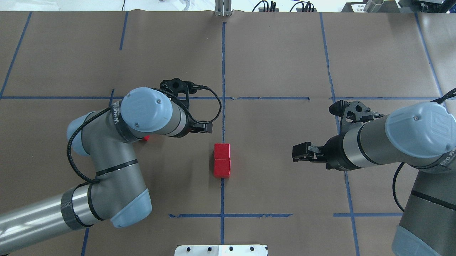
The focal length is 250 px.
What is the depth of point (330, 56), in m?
0.970
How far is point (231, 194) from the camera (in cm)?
78.2
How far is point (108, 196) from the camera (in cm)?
43.9
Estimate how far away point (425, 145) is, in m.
0.322
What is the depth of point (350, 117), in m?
0.497
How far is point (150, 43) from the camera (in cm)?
98.1
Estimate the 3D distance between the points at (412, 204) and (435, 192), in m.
0.041
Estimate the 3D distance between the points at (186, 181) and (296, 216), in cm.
35.7
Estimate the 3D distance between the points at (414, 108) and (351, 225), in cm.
53.9
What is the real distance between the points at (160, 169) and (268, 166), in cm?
35.1
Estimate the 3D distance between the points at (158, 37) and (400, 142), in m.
0.910
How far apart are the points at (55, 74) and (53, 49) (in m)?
0.116
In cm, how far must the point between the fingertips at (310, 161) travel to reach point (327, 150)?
13.3
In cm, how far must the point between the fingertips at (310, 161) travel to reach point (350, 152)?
19.6
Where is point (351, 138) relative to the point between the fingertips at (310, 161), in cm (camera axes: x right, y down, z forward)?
0.9, -6.6, -19.1
